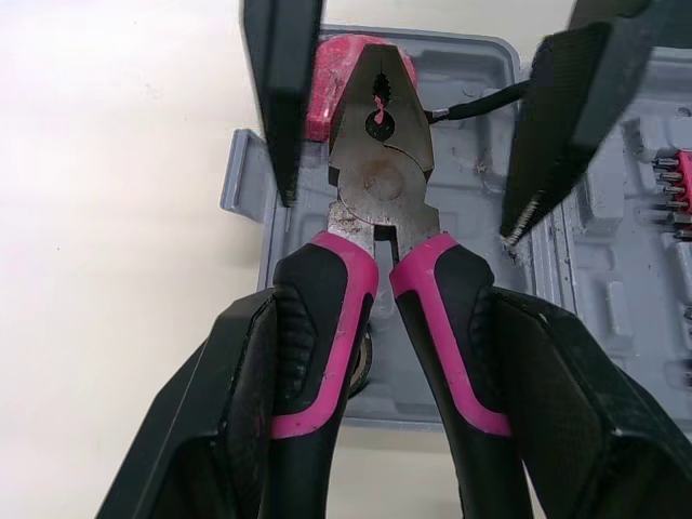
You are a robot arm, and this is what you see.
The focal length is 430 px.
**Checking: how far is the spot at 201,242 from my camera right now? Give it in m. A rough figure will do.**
It's about 0.20 m away.

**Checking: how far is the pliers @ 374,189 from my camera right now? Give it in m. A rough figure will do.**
It's about 0.11 m away.

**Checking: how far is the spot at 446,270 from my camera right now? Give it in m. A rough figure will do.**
It's about 0.09 m away.

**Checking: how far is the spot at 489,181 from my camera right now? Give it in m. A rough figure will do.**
It's about 0.20 m away.

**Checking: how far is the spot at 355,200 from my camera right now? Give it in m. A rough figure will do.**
It's about 0.11 m away.

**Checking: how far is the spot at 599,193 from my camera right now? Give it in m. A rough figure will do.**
It's about 0.20 m away.

